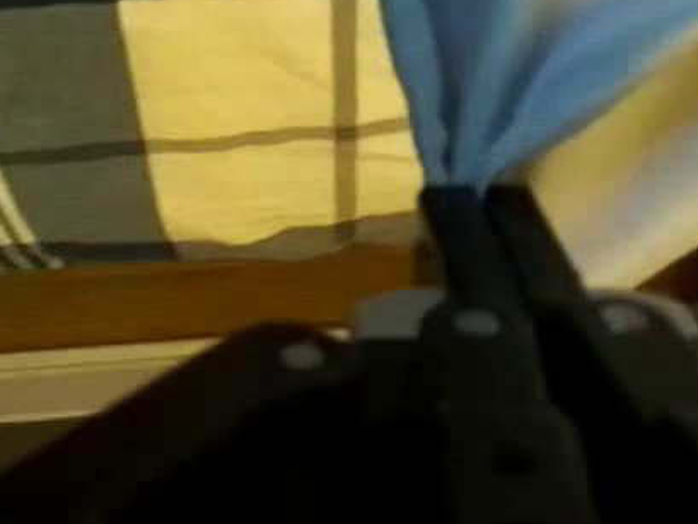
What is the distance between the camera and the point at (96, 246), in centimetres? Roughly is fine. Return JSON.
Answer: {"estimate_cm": 55}
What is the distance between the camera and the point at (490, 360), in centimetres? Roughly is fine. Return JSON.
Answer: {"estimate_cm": 12}
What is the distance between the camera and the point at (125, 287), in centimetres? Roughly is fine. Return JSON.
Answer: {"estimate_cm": 170}
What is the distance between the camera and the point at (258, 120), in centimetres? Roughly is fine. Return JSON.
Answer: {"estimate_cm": 49}
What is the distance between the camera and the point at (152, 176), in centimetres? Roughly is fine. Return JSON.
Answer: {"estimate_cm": 51}
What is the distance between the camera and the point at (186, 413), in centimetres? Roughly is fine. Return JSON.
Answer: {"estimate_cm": 11}
